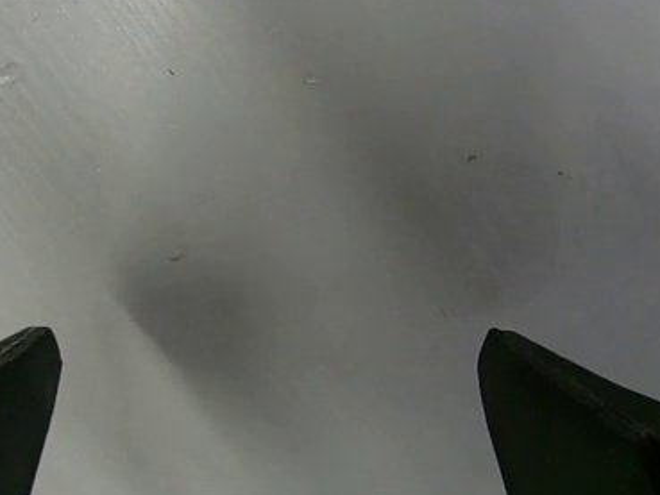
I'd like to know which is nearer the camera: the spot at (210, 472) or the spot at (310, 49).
The spot at (310, 49).
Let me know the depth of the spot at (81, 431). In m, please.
About 0.187 m.
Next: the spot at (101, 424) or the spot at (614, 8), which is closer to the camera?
The spot at (614, 8).
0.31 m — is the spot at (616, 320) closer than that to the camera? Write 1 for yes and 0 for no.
1
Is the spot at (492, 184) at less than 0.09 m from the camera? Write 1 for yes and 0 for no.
0
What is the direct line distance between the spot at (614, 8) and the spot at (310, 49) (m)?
About 0.054 m.
